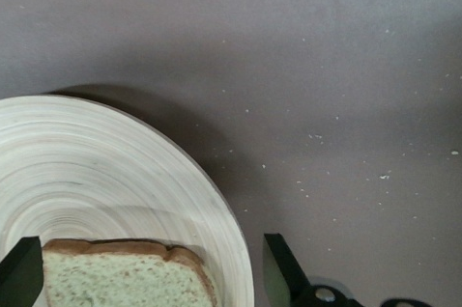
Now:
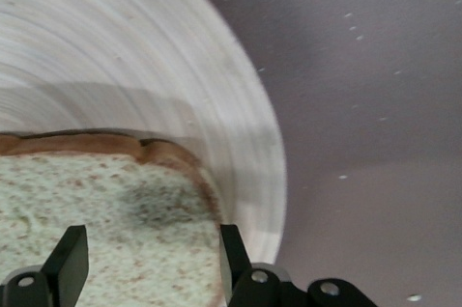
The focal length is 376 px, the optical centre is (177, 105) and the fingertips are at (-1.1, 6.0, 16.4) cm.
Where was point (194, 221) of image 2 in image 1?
[199, 302]
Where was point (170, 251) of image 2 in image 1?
out of view
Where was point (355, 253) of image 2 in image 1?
out of view
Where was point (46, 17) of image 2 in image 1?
[113, 171]
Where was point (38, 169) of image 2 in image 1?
[102, 264]
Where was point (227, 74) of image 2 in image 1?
[213, 207]
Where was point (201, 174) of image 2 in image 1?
[203, 269]
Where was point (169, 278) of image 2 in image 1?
out of view
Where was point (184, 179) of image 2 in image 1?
[191, 272]
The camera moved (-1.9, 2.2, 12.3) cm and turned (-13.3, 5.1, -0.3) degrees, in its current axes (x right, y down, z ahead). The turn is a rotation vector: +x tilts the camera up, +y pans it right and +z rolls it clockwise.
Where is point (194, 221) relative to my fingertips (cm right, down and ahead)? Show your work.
In image 1: (199, 302)
Lens distortion: small
With the camera's turn undone = (199, 302) rotated by (13.3, -5.1, 0.3) degrees = (164, 201)
Disparity in x = 164 − 194 = -30 px
Pixels from centre = 164 − 177 = -13 px
Depth = (focal length × move right − pixels from centre × move ahead) / disparity = (376 × (-1.9) − (-13) × 12.3) / (-30) = (-714.4 − (-159.9)) / (-30) = -554.5 / (-30) = 18.5 cm
Right of the camera = (x − centre x) × depth / focal length = (194 − 177) × 18.5 / 376 = 0.8 cm
Down from the camera = (y − centre y) × depth / focal length = (221 − 105) × 18.5 / 376 = 5.7 cm
Offset = (right, down, depth) − fingertips = (0.8, 5.7, 18.5) − (-1.1, 6.0, 16.4) = (1.9, -0.3, 2.1) cm
If I closed now, would that point be between the fingertips? no
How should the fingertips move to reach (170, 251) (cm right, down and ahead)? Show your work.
In image 1: out of view, so can't triangulate
Depth ≈ 19.0 cm
Right of the camera = (x − centre x) × depth / focal length = (170 − 177) × 19.0 / 376 = -0.4 cm
Down from the camera = (y − centre y) × depth / focal length = (251 − 105) × 19.0 / 376 = 7.4 cm
Offset = (right, down, depth) − fingertips = (-0.4, 7.4, 19.0) − (-1.1, 6.0, 16.4) = (0.7, 1.4, 2.6) cm
If I closed now, would that point be between the fingertips? no
